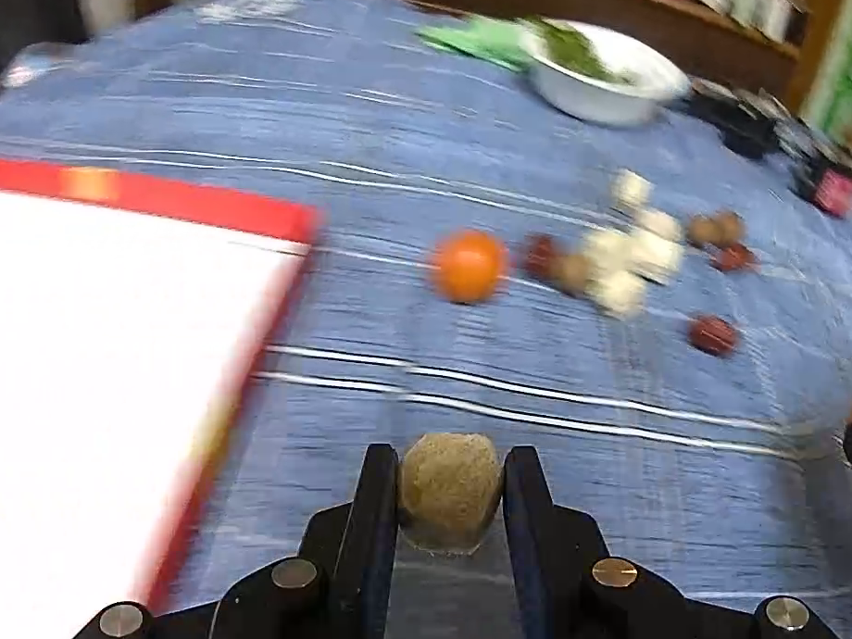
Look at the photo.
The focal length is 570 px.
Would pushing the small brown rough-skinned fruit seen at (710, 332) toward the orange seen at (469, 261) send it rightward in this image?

no

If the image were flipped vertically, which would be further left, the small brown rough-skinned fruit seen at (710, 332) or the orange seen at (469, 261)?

the orange

